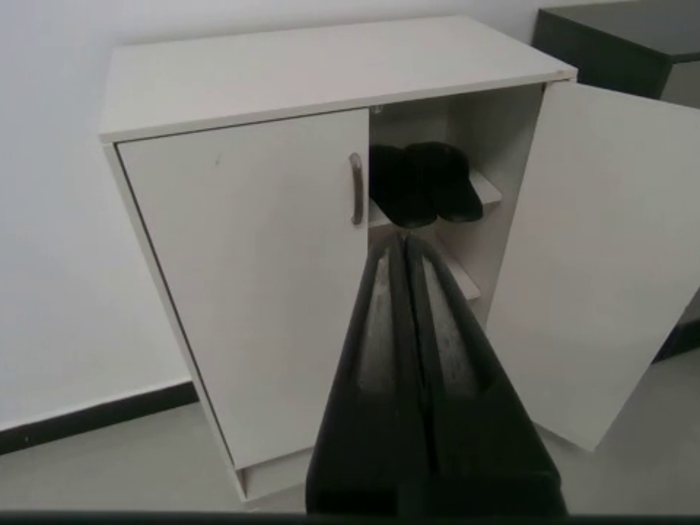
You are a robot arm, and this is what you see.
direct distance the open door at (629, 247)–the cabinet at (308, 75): 48 centimeters.
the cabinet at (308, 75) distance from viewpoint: 55 centimeters.
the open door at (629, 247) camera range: 65 centimeters.
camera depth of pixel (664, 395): 119 centimeters.
